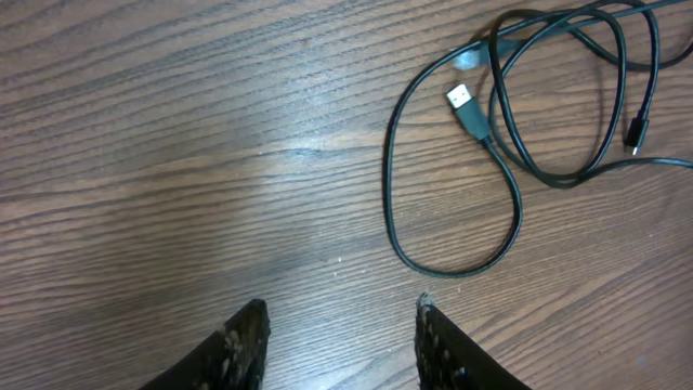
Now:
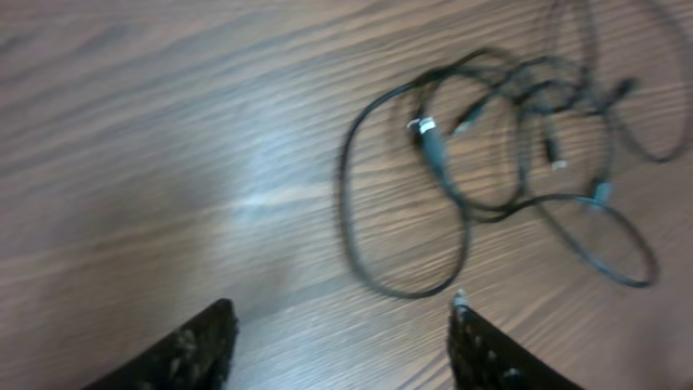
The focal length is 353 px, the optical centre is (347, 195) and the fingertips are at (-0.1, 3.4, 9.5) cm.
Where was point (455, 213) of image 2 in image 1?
[520, 176]
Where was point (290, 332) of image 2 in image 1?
[338, 282]
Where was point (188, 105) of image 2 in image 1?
[250, 36]
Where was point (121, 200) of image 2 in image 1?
[181, 132]
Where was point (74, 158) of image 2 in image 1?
[137, 85]
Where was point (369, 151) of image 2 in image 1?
[433, 101]
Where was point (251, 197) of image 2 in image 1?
[309, 139]
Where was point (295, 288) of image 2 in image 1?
[346, 238]
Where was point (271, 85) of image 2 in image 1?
[336, 20]
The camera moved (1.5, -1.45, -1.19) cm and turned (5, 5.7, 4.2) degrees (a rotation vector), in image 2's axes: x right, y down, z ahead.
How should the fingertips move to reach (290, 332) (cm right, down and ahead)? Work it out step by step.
Same point in image 1: (338, 282)
Lens distortion: small
With the camera's turn undone = (338, 282) rotated by (-5, -5.7, -4.2) degrees = (310, 318)
Shift in x = 310 − 290 = 20 px
Pixels from centre = 310 − 347 = -37 px
Depth = (focal length × move right − pixels from centre × move ahead) / shift = (353 × 1.5 − (-37) × (-1.19)) / 20 = (529.5 − 44.03) / 20 = 485.47 / 20 = 24.3 cm
Right of the camera = (x − centre x) × depth / focal length = (290 − 347) × 24.3 / 353 = -3.9 cm
Down from the camera = (y − centre y) × depth / focal length = (332 − 195) × 24.3 / 353 = 9.4 cm
From the fingertips = (right, down, depth) − fingertips = (-3.9, 9.4, 24.3) − (-0.1, 3.4, 9.5) = (-3.8, 6.0, 14.8) cm
Between the fingers? no
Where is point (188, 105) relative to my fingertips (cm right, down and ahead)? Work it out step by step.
Same point in image 1: (250, 36)
Lens distortion: small
With the camera's turn undone = (250, 36) rotated by (-5, -5.7, -4.2) degrees = (205, 76)
Shift in y = 76 − 105 = -29 px
Pixels from centre = 76 − 195 = -119 px
Depth = (focal length × move down − pixels from centre × move ahead) / shift = (353 × (-1.45) − (-119) × (-1.19)) / (-29) = (-511.85 − 141.61) / (-29) = -653.46 / (-29) = 22.5 cm
Right of the camera = (x − centre x) × depth / focal length = (188 − 347) × 22.5 / 353 = -10.1 cm
Down from the camera = (y − centre y) × depth / focal length = (105 − 195) × 22.5 / 353 = -5.7 cm
From the fingertips = (right, down, depth) − fingertips = (-10.1, -5.7, 22.5) − (-0.1, 3.4, 9.5) = (-10.0, -9.1, 13.0) cm
Between the fingers? no
